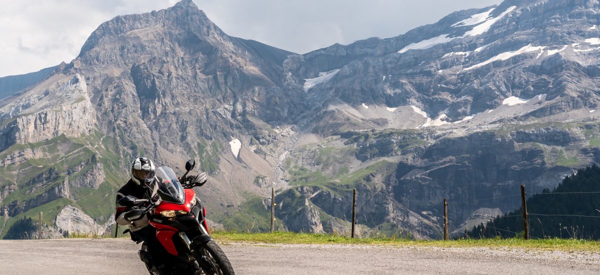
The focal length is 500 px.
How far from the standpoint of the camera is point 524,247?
669 inches

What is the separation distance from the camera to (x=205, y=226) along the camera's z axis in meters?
9.64

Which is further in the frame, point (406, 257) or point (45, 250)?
point (45, 250)

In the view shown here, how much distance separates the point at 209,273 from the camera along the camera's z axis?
29.9ft

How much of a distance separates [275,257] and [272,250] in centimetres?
205

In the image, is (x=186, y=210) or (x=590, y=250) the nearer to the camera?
(x=186, y=210)

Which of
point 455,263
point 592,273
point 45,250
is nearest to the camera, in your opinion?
point 592,273

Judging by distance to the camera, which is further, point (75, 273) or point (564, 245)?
point (564, 245)

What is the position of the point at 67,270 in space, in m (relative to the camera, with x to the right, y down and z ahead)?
(-6.80, 3.90, 14.59)

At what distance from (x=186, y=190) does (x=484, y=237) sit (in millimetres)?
15874

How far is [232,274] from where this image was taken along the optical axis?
9070 mm

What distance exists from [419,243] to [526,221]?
4.60 metres

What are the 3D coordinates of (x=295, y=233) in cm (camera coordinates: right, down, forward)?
(-25, 509, 2652)

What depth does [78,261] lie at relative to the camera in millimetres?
16766

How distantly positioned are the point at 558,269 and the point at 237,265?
881 centimetres

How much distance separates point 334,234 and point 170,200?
16.4 metres

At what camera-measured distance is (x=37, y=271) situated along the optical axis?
14445mm

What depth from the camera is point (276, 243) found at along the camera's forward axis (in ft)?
70.7

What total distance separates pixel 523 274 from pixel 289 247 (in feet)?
31.1

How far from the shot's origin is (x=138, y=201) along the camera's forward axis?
9.14m

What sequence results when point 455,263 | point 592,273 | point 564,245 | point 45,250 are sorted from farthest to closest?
point 45,250, point 564,245, point 455,263, point 592,273

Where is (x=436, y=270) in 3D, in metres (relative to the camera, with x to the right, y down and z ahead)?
(3.64, 3.54, 13.27)

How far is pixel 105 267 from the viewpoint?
51.0 ft
